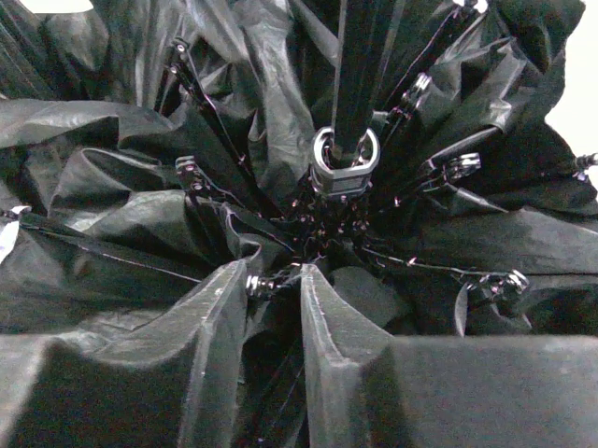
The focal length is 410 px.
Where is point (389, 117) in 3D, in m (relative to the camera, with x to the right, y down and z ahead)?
(0.035, -0.041, 0.157)

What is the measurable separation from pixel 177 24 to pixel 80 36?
2.20 inches

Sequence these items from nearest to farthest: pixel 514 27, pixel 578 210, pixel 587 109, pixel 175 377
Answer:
pixel 175 377 < pixel 578 210 < pixel 514 27 < pixel 587 109

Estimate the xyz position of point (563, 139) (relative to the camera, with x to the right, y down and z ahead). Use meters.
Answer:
(0.080, -0.025, 0.123)

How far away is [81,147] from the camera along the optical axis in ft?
0.55

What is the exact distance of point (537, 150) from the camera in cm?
13.6

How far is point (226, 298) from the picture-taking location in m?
0.11

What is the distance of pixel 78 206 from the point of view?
0.581ft

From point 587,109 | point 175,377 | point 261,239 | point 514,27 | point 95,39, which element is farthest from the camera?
point 587,109

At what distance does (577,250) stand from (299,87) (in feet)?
0.44

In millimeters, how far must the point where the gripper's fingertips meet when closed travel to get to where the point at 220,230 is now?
37

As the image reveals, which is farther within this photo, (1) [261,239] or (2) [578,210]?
(1) [261,239]

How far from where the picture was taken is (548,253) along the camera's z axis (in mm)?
148

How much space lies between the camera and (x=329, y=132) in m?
0.12

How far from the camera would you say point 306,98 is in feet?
0.65

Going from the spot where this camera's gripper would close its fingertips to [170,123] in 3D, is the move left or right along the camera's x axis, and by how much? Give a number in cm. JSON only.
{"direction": "left", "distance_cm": 4.3}

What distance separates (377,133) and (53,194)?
14.2 cm

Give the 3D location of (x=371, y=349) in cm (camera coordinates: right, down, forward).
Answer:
(1.3, 2.3, 7.5)

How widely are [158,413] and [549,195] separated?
0.452 ft

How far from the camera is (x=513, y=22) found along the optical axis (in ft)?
0.62

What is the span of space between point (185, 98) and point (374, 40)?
0.403ft

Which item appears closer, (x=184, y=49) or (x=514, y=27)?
(x=184, y=49)

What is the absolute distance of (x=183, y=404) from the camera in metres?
0.07

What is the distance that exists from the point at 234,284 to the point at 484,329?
11.1 centimetres

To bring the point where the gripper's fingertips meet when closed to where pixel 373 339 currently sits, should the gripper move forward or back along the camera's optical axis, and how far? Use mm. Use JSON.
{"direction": "back", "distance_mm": 68}

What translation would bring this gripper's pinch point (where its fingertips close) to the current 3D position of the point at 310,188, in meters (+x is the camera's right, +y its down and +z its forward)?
(0.016, -0.036, 0.053)

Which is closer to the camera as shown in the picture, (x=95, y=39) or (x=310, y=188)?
(x=310, y=188)
